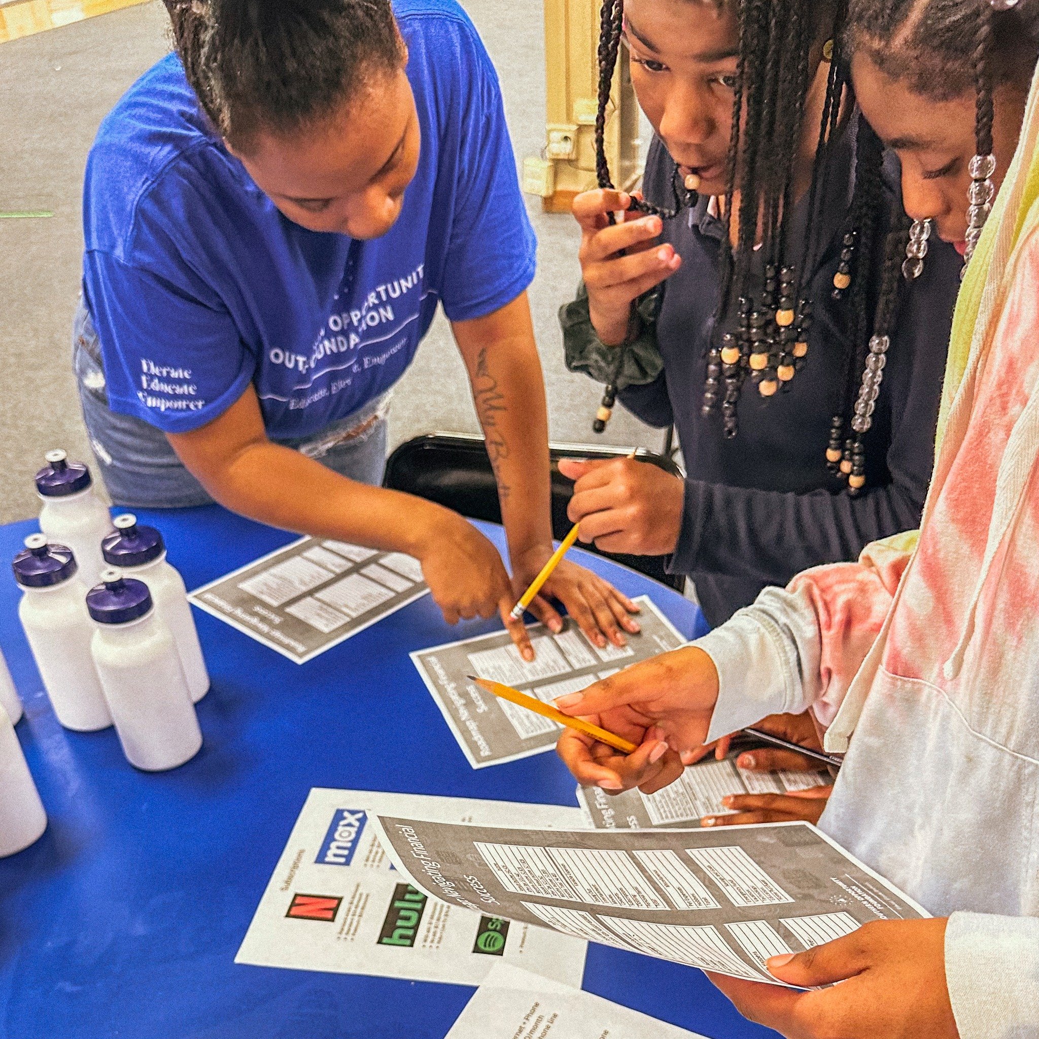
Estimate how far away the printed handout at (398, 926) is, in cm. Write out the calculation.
Opposite edges: (249, 924), (586, 950)
Physical size ~ 30.1 cm
Size in the image = sqrt((586 - 249)**2 + (950 - 924)**2) = 338 px
Focal length ~ 1070 px
Distance from the camera = focal length * physical size / size in the image = 1070 * 30.1 / 338 = 95.3 cm
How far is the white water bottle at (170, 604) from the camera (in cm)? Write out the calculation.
Opposite edges: (110, 534), (208, 689)
Physical size ~ 20.2 cm
Size in the image = sqrt((208 - 110)**2 + (689 - 534)**2) = 183 px
Distance from the camera = focal length * physical size / size in the image = 1070 * 20.2 / 183 = 118.1 cm
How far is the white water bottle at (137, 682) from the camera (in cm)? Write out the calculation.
Opposite edges: (109, 569), (173, 768)
Physical size ~ 21.2 cm
Size in the image = sqrt((173 - 109)**2 + (768 - 569)**2) = 209 px
Distance from the camera = focal length * physical size / size in the image = 1070 * 21.2 / 209 = 108.5 cm
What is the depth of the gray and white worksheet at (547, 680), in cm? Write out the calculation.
Opposite edges: (435, 700), (683, 640)
Physical size ~ 30.5 cm
Size in the image = sqrt((683 - 435)**2 + (700 - 640)**2) = 255 px
Distance from the camera = focal length * physical size / size in the image = 1070 * 30.5 / 255 = 128.0 cm
